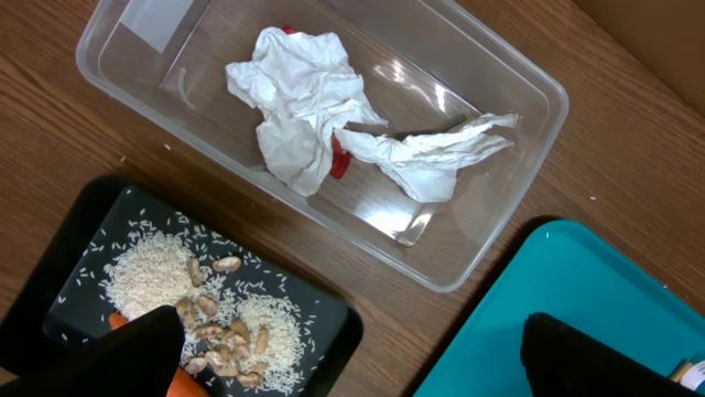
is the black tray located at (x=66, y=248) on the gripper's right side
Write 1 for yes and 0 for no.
0
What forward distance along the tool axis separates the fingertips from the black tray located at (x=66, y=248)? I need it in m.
0.197 metres.
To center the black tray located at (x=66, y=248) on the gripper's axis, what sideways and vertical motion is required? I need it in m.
Left: 0.261 metres; down: 0.109 metres.
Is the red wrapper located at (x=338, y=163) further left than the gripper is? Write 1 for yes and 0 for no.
1
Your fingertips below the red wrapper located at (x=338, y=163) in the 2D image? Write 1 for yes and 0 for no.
1.
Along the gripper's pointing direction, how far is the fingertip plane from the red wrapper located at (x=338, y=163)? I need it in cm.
23.0 centimetres.
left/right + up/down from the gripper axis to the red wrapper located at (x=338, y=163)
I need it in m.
Left: 0.014 metres; down: 0.039 metres.
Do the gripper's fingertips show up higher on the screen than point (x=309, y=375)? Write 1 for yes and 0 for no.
1.
